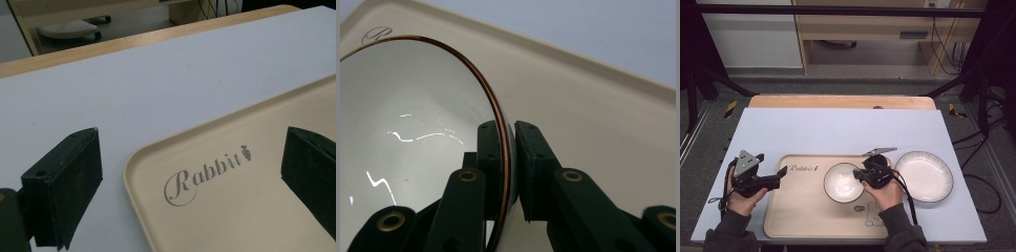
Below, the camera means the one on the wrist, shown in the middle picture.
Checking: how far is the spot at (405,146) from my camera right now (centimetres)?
15.9 centimetres
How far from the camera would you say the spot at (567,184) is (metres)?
0.069 metres
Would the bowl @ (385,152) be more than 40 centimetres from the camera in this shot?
no
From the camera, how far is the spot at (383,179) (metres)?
0.156 metres
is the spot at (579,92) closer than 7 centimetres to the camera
no
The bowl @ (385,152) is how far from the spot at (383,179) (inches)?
0.7 inches
